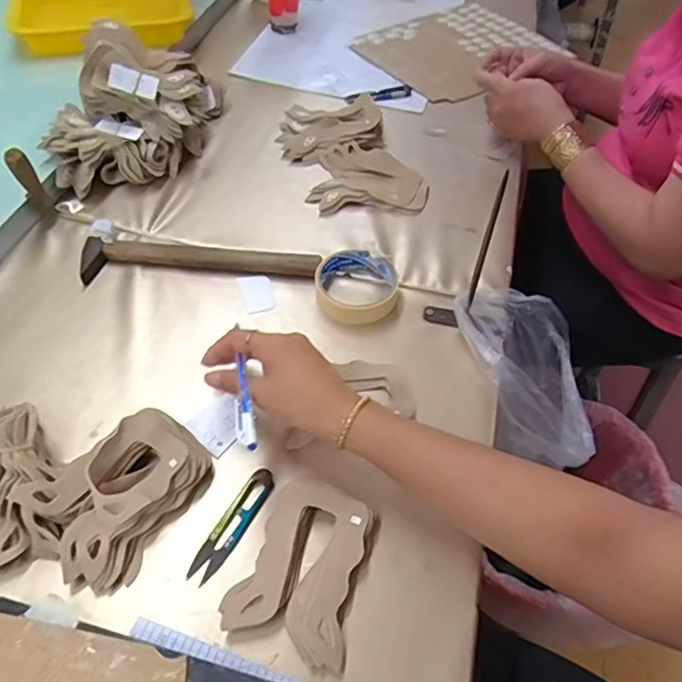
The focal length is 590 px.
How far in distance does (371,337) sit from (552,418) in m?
0.201

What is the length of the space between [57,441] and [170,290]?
18.4 centimetres

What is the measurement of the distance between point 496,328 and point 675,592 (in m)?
0.317

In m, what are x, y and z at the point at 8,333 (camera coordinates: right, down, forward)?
(-0.320, -0.007, 0.570)

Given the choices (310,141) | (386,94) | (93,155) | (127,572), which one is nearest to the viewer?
(127,572)

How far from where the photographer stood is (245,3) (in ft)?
3.475

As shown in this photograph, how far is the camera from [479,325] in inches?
22.78

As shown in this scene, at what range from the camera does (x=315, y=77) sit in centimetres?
91.2

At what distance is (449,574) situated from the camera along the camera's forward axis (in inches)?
17.62

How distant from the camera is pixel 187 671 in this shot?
379mm

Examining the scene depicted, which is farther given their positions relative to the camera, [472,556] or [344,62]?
[344,62]

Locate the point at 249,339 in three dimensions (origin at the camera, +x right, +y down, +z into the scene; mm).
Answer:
(-73, -1, 472)

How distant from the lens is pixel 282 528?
0.451 metres

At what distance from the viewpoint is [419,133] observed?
81.5 centimetres

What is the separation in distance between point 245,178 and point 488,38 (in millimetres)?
538

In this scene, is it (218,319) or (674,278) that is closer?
(218,319)

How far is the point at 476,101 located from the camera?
0.819 meters

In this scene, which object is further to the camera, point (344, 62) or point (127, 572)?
point (344, 62)

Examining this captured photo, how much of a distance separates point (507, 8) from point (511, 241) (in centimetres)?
77.3

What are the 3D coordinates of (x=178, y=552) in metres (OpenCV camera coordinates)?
(-0.123, 0.161, 0.450)

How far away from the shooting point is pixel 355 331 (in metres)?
0.596

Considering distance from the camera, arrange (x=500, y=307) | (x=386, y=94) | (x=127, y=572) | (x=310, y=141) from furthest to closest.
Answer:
1. (x=386, y=94)
2. (x=310, y=141)
3. (x=500, y=307)
4. (x=127, y=572)

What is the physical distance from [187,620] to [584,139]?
25.76 inches
